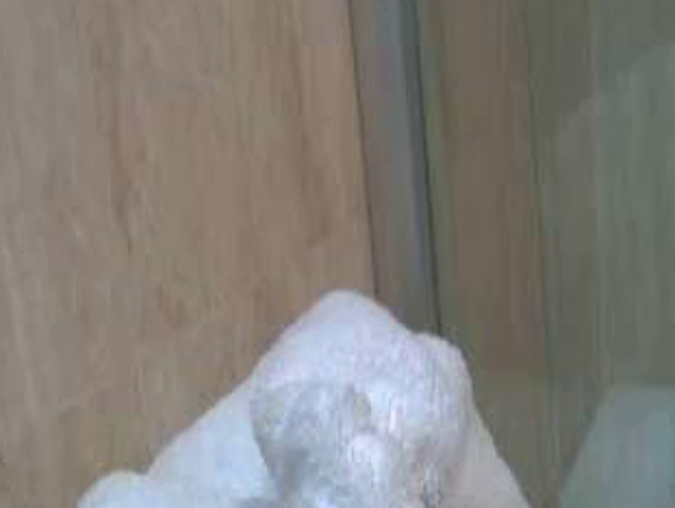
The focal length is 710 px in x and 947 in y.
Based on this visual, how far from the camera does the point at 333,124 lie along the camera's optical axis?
1.633ft

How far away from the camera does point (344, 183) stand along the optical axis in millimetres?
512

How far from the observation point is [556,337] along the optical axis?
523 millimetres

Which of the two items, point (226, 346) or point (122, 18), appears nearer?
point (122, 18)

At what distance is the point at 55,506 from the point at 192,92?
17.3cm

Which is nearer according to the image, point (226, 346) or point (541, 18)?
point (226, 346)

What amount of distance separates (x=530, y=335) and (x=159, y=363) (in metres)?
0.295

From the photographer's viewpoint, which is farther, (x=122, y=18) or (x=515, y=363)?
(x=515, y=363)

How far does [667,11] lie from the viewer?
45.3cm

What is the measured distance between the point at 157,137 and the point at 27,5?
0.081 m

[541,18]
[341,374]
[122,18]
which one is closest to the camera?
[341,374]

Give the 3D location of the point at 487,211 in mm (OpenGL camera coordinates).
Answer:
(112, 23, -534)

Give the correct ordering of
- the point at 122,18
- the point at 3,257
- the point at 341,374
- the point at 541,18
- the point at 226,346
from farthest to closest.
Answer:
1. the point at 541,18
2. the point at 226,346
3. the point at 122,18
4. the point at 3,257
5. the point at 341,374

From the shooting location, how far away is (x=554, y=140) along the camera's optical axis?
0.502m

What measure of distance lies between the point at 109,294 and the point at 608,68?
34.0 centimetres

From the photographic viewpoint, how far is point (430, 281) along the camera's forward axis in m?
0.553

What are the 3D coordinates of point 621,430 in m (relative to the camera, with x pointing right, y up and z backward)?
(0.208, -0.097, -0.511)

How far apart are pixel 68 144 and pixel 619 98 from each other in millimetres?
351

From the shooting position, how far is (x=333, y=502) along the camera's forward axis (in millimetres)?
169

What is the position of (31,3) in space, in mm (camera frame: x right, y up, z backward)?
(-130, 80, -300)

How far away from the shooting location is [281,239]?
1.469 feet

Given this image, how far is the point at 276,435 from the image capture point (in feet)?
0.599

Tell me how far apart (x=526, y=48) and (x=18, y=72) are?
34.0 centimetres
